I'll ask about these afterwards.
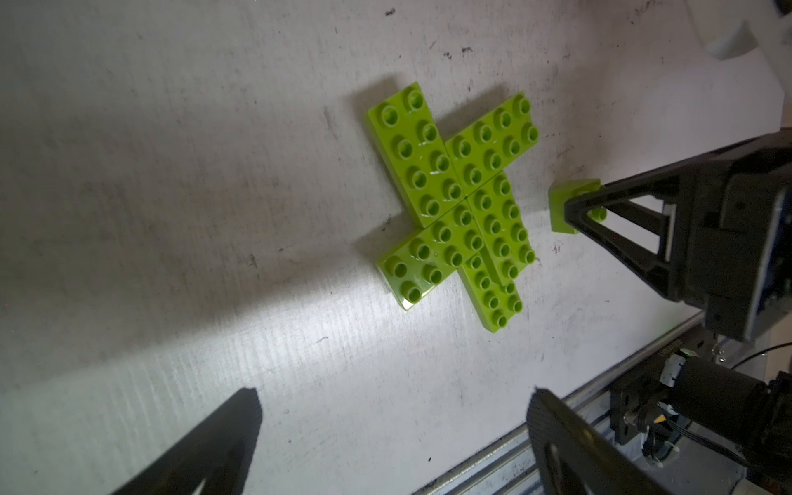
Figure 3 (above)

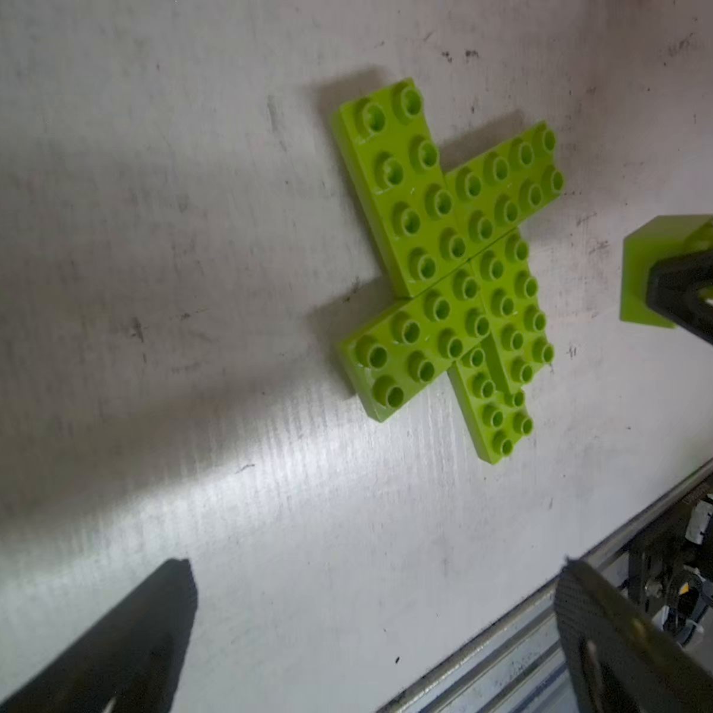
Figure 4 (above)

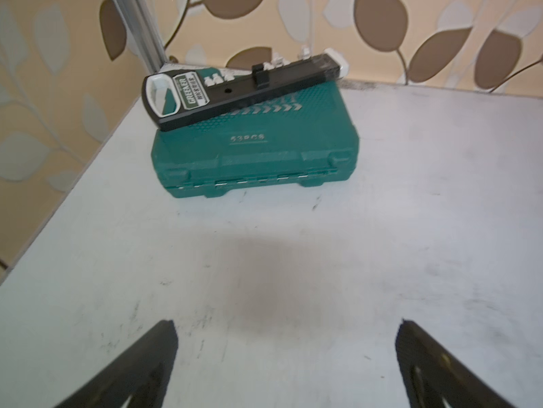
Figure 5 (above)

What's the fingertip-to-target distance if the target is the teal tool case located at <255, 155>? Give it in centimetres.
20.3 cm
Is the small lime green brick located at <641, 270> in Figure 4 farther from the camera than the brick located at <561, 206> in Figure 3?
no
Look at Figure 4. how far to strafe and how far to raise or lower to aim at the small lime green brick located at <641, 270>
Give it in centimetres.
right 10.2 cm, up 4.7 cm
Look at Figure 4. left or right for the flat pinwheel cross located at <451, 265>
right
